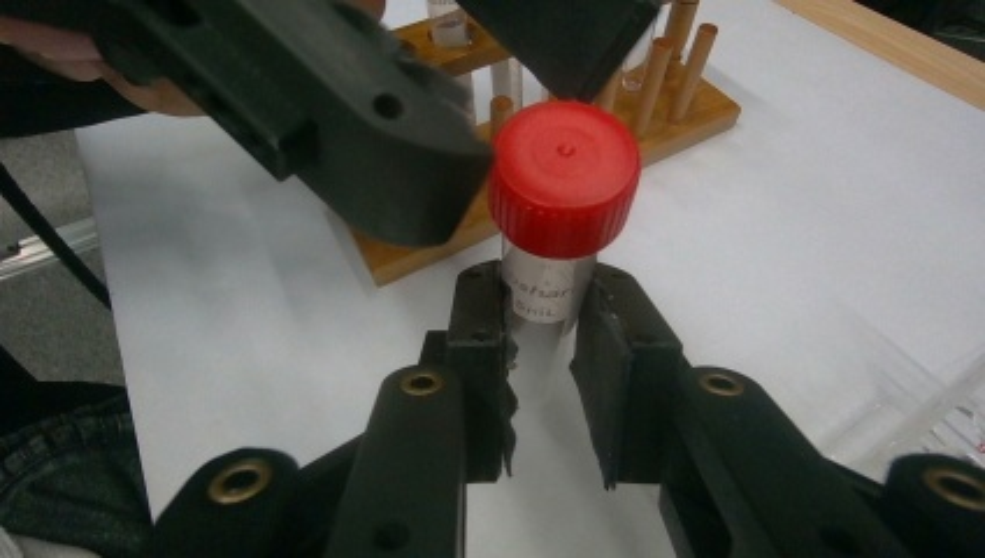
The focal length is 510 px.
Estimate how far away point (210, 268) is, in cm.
25.7
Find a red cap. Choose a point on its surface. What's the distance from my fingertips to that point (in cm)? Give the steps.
Where the fingertips would meet: pixel (531, 307), depth: about 11.2 cm
Red cap: pixel (565, 168), depth: about 5.3 cm
Forward = object depth - fingertip depth = 5.3 - 11.2 = -5.9 cm
Right of the fingertips: about -0.1 cm
Down from the fingertips: about -1.8 cm
Distance = sqrt(forward^2 + right^2 + down^2) = sqrt((-5.9)^2 + (-0.1)^2 + (-1.8)^2) = 6.2 cm
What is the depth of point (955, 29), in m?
1.461
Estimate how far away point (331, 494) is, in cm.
6.5
